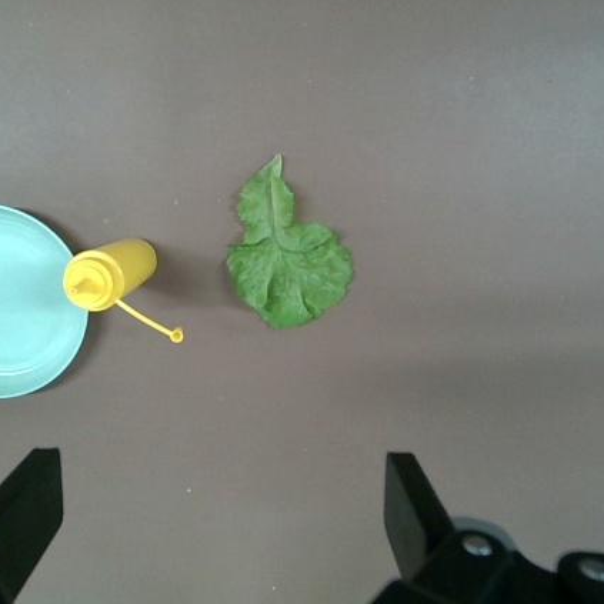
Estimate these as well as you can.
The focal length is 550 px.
[request] whats the distance gripper tips -> the yellow squeeze bottle
I need it in meters. Reply in plain English.
[reply] The fingertips are 0.281 meters from the yellow squeeze bottle.
[request] vertical distance from gripper axis to the green lettuce leaf (tool frame), in meters? Reply in plain English.
[reply] 0.009 meters up.
[request] L/R offset to the green lettuce leaf from the tips, in meters? Reply in plain English.
[reply] 0.042 meters right, more or less.
[request] how far do I still have to push forward to be even with the green lettuce leaf
I need it in meters. Reply in plain English.
[reply] Something like 0.397 meters.
